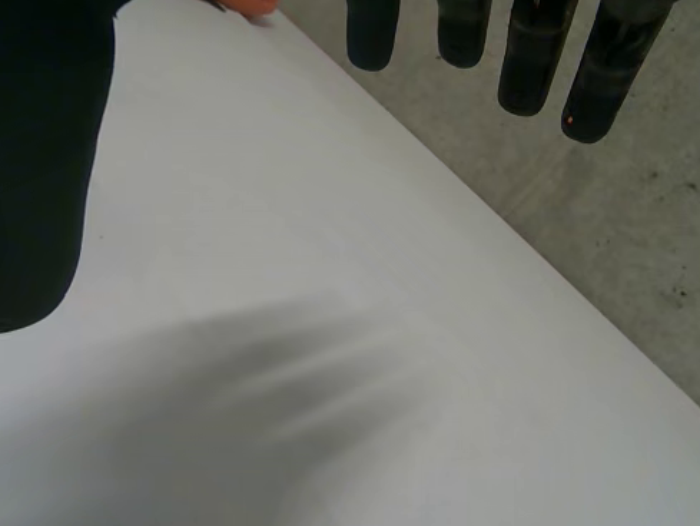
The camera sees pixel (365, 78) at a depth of 82.7cm.
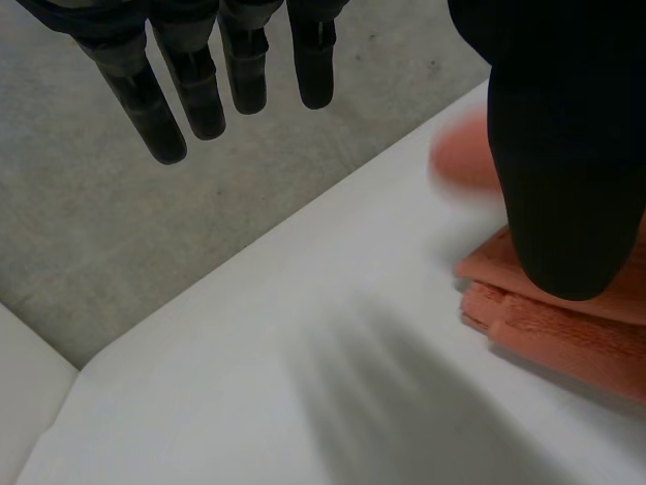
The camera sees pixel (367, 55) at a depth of 66.0cm.
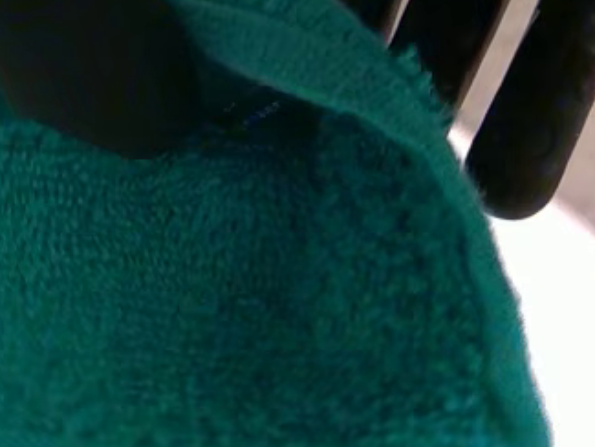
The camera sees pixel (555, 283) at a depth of 50.9cm.
